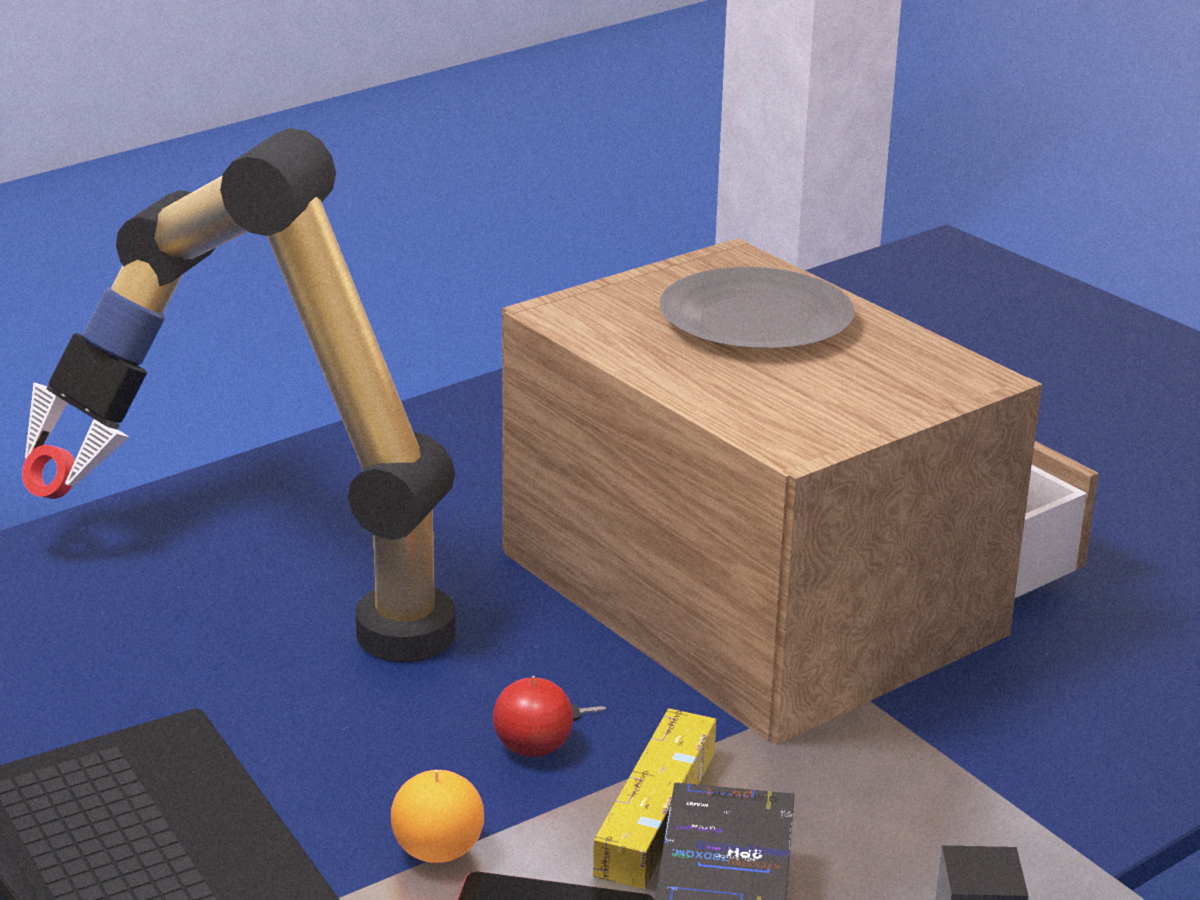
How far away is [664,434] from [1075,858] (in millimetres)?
506

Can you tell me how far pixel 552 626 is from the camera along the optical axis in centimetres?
211.2

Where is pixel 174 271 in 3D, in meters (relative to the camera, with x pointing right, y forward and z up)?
(-0.413, 2.120, 0.173)

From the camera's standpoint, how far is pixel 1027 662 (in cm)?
207.3

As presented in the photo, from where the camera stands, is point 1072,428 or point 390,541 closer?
point 390,541

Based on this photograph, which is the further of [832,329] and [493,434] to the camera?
[493,434]

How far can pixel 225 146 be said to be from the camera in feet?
16.794

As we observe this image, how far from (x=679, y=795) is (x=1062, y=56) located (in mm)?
4434

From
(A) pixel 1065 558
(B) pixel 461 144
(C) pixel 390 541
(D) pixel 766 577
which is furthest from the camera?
(B) pixel 461 144

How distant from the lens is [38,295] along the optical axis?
435.8 cm

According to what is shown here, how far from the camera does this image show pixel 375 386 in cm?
195.6

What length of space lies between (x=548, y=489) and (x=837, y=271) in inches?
34.79

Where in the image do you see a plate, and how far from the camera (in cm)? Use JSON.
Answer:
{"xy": [756, 307], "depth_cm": 211.3}

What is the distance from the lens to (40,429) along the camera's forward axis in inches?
85.34

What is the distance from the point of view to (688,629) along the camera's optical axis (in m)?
2.002

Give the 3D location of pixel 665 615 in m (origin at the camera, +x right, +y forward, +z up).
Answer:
(0.061, 2.026, -0.154)

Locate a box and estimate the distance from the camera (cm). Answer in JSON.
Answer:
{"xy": [650, 797], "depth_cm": 181.3}

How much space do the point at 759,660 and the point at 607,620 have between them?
22.6cm

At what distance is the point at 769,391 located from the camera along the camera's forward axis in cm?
196.2
